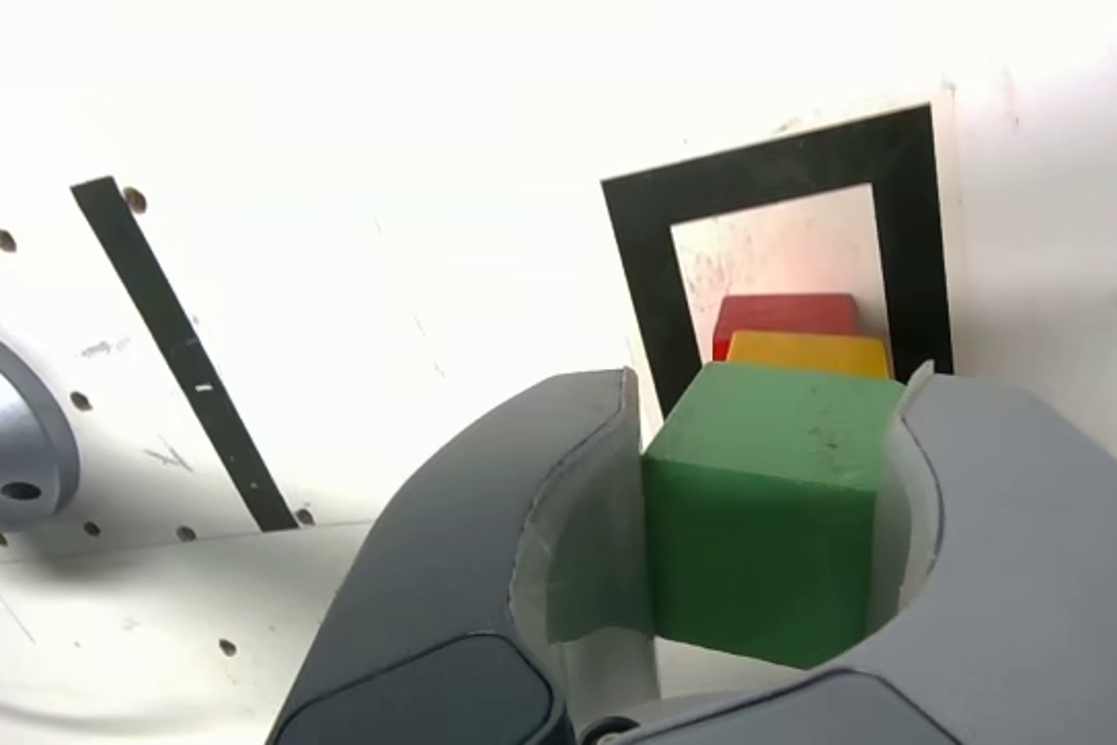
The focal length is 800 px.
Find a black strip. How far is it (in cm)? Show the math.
Pixel: (101, 204)
Edge pixels: (90, 182), (280, 528)
Span in the image = sqrt((280 - 90)^2 + (528 - 182)^2) = 395 px
Real span ≈ 14.8 cm
Distance = focal length * real span / span in the image = 800 * 14.8 / 395 = 30.0 cm
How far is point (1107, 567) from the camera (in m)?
0.070
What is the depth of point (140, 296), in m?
0.301
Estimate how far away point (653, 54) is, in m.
0.228
